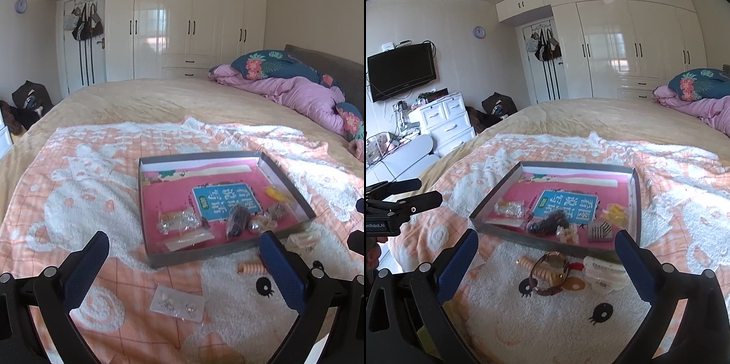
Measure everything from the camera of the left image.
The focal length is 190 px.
**Question:** Where along the depth axis is the yellow bed at (153, 96), counting from the camera?
**Answer:** 0.951 m

**Question:** From the camera, how far is the pearl at (255, 226)?
**Answer:** 0.276 m

**Question:** Quick one: depth of the shallow grey box at (153, 256)?
**Answer:** 0.220 m

